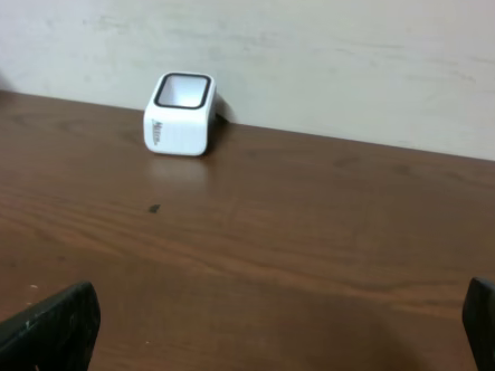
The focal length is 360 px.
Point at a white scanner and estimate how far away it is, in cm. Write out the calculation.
Position in the image: (181, 105)
Opposite edges: (145, 110), (212, 116)
Apparent size = sqrt((212 - 145)^2 + (116 - 110)^2) = 67 px
True size: about 9.0 cm
Distance from the camera = focal length * true size / apparent size = 360 * 9.0 / 67 = 48.4 cm
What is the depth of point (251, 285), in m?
0.32
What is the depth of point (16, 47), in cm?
63.8
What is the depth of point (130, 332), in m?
0.27
